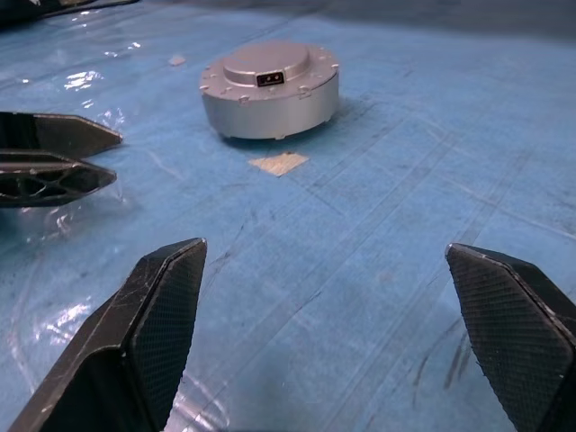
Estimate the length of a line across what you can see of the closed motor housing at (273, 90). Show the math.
Physical span ≈ 8.7 cm
Opposite edges: (201, 90), (337, 90)
Span in the image = 337 - 201 = 136 px
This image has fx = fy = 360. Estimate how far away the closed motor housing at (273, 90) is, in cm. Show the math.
Depth = focal length · physical span / span in the image = 360 · 8.7 / 136 = 23.0 cm
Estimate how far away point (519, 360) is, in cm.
7.1
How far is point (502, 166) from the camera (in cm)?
18.6
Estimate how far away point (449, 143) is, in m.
0.205
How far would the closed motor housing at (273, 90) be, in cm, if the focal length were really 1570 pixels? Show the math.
Depth = focal length · physical span / span in the image = 1570 · 8.7 / 136 = 100.4 cm
